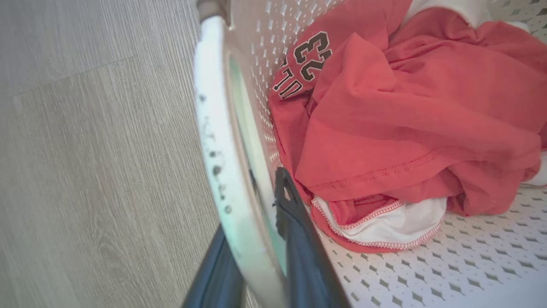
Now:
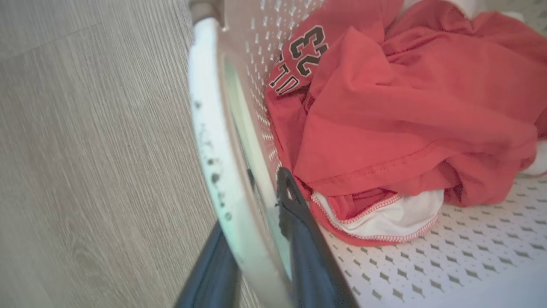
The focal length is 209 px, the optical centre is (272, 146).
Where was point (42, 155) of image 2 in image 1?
[79, 161]
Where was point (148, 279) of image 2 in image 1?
[162, 270]
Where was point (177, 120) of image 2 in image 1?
[195, 135]
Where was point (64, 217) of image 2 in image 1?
[94, 214]
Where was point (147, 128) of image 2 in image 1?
[170, 141]
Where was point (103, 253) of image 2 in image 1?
[124, 247]
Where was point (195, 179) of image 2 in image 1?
[207, 184]
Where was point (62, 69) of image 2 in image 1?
[102, 91]
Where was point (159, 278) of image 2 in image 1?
[172, 270]
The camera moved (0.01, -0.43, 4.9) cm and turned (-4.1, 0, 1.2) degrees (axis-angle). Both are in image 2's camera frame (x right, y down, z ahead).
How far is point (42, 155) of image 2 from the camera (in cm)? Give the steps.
Match in image 1: (79, 161)
Lens distortion: too large to triangulate
Depth ≈ 21.9 cm
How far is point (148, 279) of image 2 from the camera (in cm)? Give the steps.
Match in image 1: (162, 270)
Lens distortion: small
With the camera's turn undone = (162, 270) rotated by (4.1, 0, -1.2) degrees = (169, 253)
Parallax in y = 253 - 279 = -26 px
Pixels from centre = 253 - 146 = 107 px
Depth = (focal length · move down - pixels from centre · move ahead) / parallax = (209 · (-0.43) - 107 · 4.9) / (-26) = (-89.87 - 524.3) / (-26) = -614.17 / (-26) = 23.6 cm
